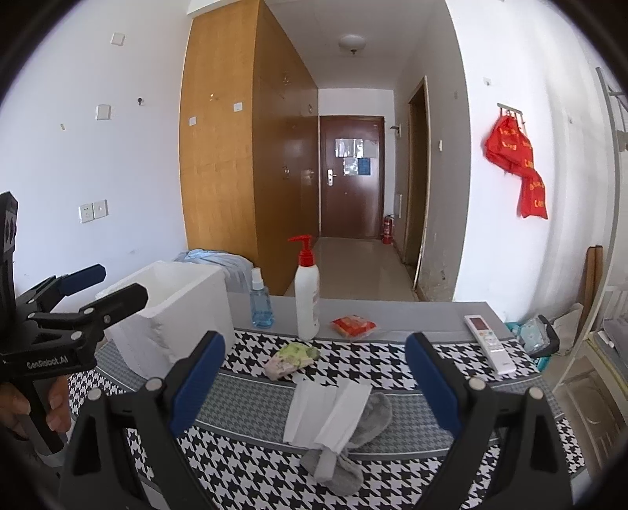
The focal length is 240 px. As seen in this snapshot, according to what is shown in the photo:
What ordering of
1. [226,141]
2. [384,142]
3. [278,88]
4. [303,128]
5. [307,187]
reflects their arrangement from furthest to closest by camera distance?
[384,142], [307,187], [303,128], [278,88], [226,141]

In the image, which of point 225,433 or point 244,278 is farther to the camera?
point 244,278

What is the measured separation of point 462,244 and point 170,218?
1854 millimetres

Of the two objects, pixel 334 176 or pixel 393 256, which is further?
pixel 334 176

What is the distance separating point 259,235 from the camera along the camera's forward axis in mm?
1552

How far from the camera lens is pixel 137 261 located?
1.14 meters

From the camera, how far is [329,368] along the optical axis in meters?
0.38

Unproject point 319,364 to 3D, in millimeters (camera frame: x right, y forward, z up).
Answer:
(9, 387, -167)

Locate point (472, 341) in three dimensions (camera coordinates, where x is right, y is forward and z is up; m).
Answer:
(0.329, 0.403, -0.156)

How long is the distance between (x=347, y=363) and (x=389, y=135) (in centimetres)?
376.2

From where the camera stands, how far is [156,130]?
43.03 inches

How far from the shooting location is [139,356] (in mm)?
281

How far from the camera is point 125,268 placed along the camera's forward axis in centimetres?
104.4

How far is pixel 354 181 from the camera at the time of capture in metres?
3.60

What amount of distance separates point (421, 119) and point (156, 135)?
8.337 feet

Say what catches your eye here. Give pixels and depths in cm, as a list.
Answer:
- blue spray bottle [261, 304]: 47.5 cm
- orange soft packet [353, 326]: 45.4 cm
- white foam box [177, 310]: 27.7 cm
- grey sock [365, 428]: 25.9 cm
- folded white cloth [330, 416]: 25.8 cm
- white remote [489, 343]: 35.9 cm

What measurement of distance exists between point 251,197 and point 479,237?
1387 mm

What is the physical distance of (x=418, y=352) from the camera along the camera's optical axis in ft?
0.30
